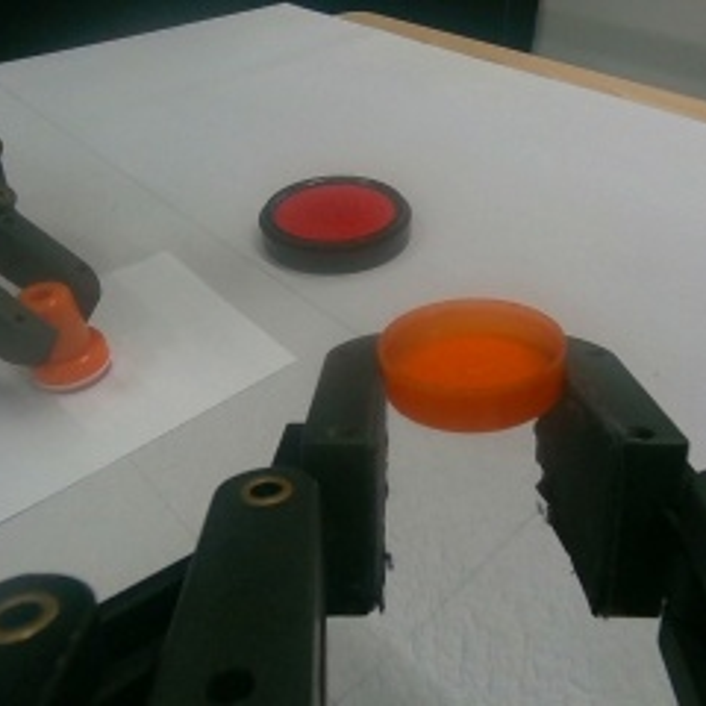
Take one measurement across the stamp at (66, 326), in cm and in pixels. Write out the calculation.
Real size ≈ 3.6 cm
Endpoints: (59, 283), (76, 387)
Size in pixels = √((76 − 59)² + (387 − 283)²) = 105 px
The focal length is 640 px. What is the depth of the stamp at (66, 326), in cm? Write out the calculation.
Distance = focal length × real size / size in pixels = 640 × 3.6 / 105 = 21.9 cm
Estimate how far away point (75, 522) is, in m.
0.181
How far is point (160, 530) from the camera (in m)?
0.179
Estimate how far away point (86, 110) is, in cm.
41.9
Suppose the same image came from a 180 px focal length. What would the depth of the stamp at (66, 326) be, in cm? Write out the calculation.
Distance = focal length × real size / size in pixels = 180 × 3.6 / 105 = 6.2 cm
